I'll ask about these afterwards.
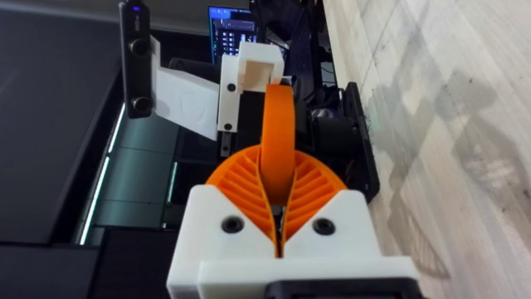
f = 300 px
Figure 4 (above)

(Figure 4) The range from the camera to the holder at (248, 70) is 23.0 cm.
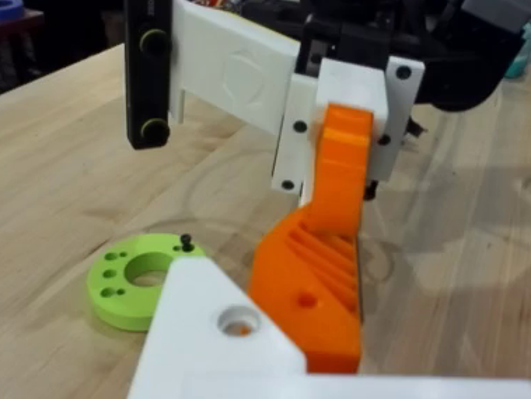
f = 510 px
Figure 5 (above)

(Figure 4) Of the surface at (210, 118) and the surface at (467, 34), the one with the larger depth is the surface at (210, 118).
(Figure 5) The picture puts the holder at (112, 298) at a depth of 36.6 cm.
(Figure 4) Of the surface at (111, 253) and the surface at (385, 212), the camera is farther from the surface at (111, 253).
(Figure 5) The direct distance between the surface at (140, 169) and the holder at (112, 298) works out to 19.7 cm.
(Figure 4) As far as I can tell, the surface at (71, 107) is 290.2 cm from the camera.
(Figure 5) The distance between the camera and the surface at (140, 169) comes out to 53.4 cm.
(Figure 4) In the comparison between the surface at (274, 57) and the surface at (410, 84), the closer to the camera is the surface at (274, 57).
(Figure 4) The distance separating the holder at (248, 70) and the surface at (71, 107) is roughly 327.8 cm.
